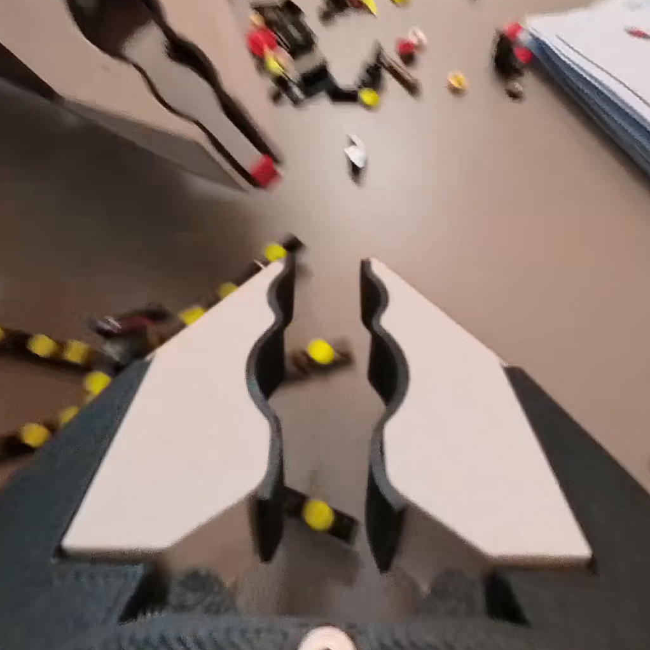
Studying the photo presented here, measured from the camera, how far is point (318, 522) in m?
0.163

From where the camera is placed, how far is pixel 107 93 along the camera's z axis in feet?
0.500

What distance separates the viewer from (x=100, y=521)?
6.8 centimetres

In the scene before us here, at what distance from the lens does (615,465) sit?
0.075 m

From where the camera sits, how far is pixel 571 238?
20.8 centimetres

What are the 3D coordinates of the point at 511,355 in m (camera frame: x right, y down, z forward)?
(0.070, 0.011, 0.192)

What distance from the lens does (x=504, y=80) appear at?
0.245 metres

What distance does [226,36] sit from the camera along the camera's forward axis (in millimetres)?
155

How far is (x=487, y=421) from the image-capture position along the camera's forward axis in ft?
0.270

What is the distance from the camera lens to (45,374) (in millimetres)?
213
